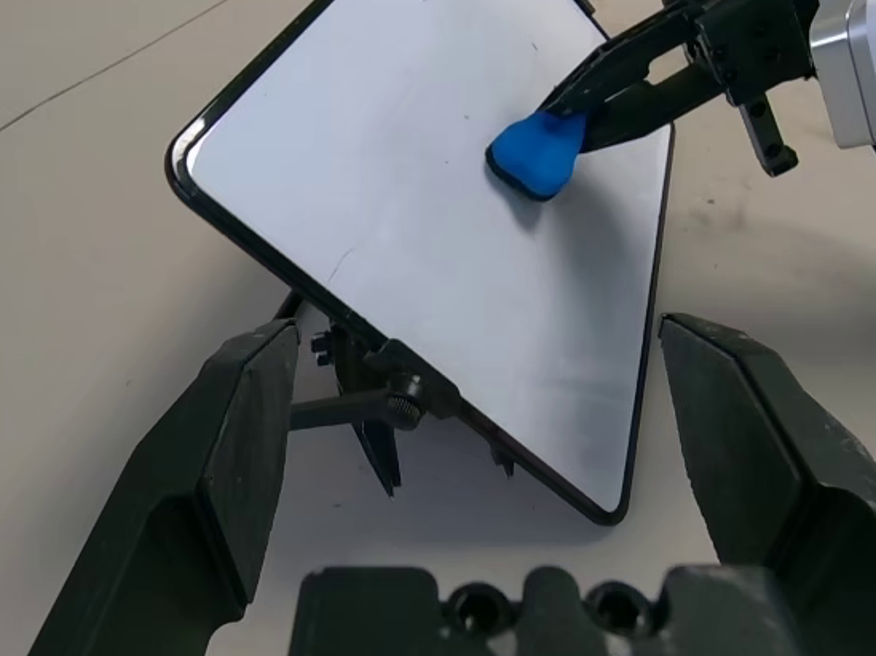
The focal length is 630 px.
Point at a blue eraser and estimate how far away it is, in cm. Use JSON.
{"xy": [533, 155], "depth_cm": 27.0}
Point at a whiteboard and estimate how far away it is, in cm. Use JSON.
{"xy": [348, 155], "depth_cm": 21.1}
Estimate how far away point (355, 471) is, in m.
0.25
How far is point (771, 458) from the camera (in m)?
0.08
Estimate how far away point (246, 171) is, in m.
0.18
